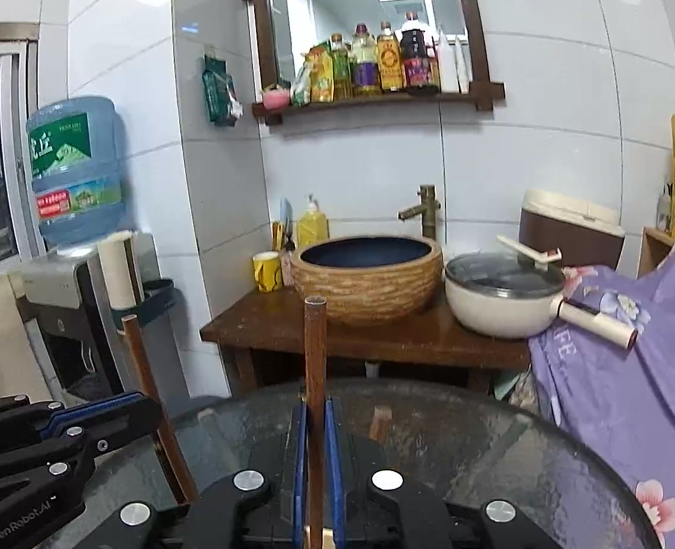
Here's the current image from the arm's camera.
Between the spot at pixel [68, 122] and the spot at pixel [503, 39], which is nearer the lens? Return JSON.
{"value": "spot at pixel [68, 122]"}

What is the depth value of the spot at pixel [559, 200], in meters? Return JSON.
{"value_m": 0.796}

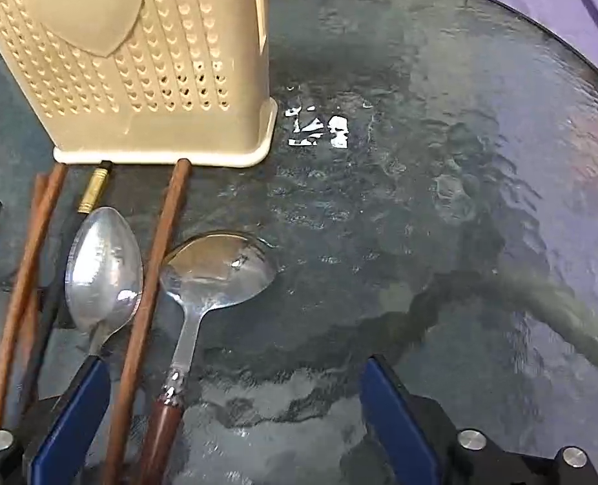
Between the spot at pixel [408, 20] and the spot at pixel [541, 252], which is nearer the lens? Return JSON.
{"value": "spot at pixel [541, 252]"}

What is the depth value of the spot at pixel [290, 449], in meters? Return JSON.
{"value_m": 0.126}

